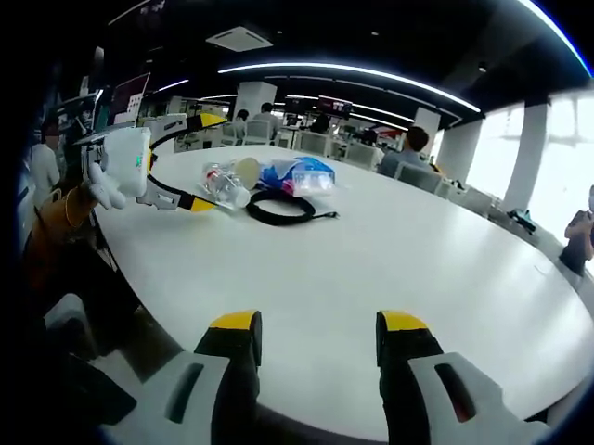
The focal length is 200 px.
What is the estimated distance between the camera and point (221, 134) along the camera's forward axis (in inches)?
143.03

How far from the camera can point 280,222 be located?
0.310m

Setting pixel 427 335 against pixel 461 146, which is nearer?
pixel 427 335

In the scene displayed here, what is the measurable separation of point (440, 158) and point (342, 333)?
6793 millimetres

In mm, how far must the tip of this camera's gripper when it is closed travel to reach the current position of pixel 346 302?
78

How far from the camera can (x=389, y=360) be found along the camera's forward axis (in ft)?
0.217

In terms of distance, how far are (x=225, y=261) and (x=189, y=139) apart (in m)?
5.288

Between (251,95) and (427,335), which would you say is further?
(251,95)

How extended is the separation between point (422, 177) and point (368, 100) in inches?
188.82

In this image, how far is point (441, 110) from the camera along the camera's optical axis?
159.28 inches

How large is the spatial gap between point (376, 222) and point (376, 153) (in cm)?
262.2

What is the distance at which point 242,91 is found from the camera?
4881mm

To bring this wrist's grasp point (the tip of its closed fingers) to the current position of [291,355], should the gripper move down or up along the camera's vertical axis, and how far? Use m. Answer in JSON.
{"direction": "down", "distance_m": 0.048}

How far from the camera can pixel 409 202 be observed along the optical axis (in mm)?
658

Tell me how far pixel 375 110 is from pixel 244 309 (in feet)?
20.520

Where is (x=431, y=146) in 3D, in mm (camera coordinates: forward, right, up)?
(4834, 3517, 2394)

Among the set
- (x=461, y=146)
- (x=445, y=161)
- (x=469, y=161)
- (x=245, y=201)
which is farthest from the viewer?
(x=445, y=161)

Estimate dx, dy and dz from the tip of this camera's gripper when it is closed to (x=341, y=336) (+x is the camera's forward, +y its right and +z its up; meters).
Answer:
(0.030, 0.013, -0.045)

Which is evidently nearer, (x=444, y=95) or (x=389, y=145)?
(x=444, y=95)

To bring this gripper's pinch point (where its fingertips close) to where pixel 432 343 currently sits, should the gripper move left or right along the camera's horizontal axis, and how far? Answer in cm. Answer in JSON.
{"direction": "right", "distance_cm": 4.4}

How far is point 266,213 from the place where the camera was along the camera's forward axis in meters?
0.311

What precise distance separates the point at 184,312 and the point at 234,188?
0.727 ft

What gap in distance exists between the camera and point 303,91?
503.7 centimetres

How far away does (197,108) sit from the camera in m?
4.527

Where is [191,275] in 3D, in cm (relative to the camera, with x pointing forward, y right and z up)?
(17.6, -13.1, -5.3)

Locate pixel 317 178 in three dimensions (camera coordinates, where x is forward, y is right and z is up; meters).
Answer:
(0.379, 0.007, 0.094)

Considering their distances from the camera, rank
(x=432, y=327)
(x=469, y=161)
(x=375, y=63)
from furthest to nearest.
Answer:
(x=469, y=161) > (x=375, y=63) > (x=432, y=327)
